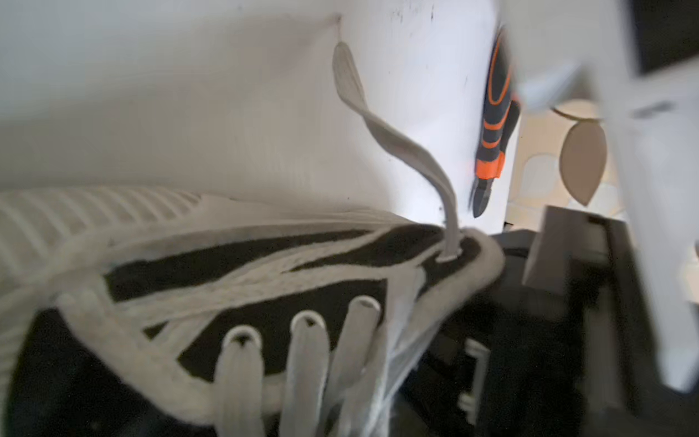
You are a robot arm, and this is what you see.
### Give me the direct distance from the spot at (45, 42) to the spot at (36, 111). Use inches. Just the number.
0.5

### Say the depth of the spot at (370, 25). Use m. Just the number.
0.169

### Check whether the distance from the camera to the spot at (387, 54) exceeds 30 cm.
no

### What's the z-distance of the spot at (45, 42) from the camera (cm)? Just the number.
7.8

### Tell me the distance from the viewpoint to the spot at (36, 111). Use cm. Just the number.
7.9

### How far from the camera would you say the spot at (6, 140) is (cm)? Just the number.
7.7

